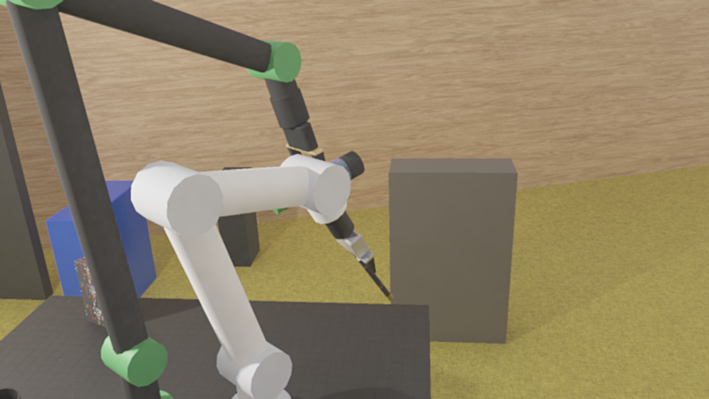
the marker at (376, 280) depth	127.4 cm
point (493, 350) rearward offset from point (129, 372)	145.5 cm
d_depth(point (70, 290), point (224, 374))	155.9 cm
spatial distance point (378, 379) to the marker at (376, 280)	20.2 cm
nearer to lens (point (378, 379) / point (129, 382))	Point (129, 382)
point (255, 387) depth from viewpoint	102.0 cm
